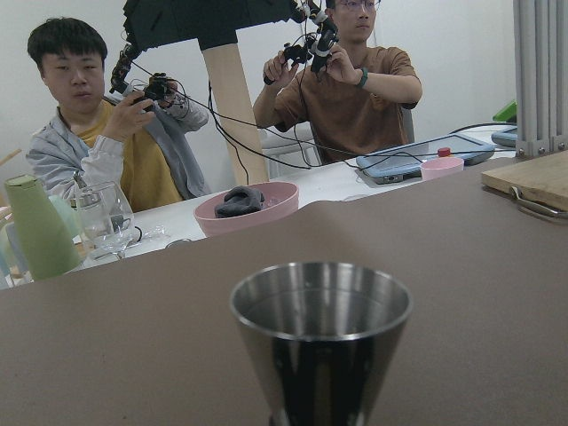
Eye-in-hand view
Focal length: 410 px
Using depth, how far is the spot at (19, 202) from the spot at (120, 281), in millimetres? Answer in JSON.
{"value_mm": 216}

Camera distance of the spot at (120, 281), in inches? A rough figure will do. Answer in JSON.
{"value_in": 20}

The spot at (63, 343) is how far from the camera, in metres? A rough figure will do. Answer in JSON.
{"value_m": 0.39}

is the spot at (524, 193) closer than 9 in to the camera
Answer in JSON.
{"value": false}

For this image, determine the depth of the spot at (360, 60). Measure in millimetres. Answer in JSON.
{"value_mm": 1555}

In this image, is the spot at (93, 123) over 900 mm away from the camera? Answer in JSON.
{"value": true}

